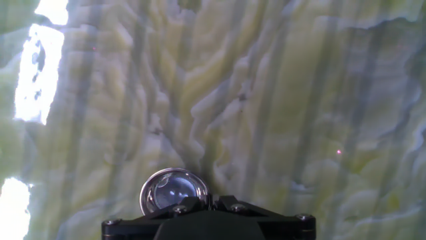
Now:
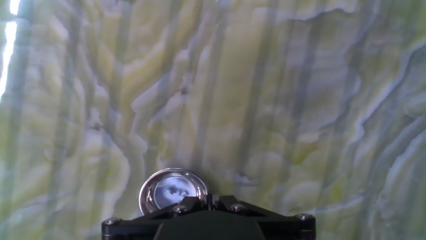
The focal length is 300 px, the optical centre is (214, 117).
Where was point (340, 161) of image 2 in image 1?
[398, 170]
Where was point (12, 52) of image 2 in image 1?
[78, 57]
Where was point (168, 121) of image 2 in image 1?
[226, 127]
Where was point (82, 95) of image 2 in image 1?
[144, 101]
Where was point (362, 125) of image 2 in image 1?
[422, 133]
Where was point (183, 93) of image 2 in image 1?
[241, 99]
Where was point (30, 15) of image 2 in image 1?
[96, 22]
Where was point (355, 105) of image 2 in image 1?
[414, 114]
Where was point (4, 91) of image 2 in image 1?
[68, 95]
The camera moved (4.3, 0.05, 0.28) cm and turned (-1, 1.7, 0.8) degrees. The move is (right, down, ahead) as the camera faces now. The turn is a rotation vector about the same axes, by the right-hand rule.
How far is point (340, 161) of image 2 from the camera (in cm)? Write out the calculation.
Match in image 1: (398, 170)
Lens distortion: small
With the camera's turn undone = (398, 170) rotated by (1, -1.7, -0.8) degrees = (386, 161)
Disparity in x = 386 - 340 = 46 px
Pixels from centre = 386 - 214 = 172 px
Depth = (focal length * move right - pixels from centre * move ahead) / disparity = (300 * 4.3 - 172 * 0.28) / 46 = (1290 - 48.16) / 46 = 1241.84 / 46 = 27.0 cm
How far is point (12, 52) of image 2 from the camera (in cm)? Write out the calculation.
Match in image 1: (78, 57)
Lens distortion: small
With the camera's turn undone = (78, 57) rotated by (1, -1.7, -0.8) degrees = (66, 53)
Disparity in x = 66 - 12 = 54 px
Pixels from centre = 66 - 214 = -148 px
Depth = (focal length * move right - pixels from centre * move ahead) / disparity = (300 * 4.3 - (-148) * 0.28) / 54 = (1290 - (-41.44)) / 54 = 1331.44 / 54 = 24.7 cm
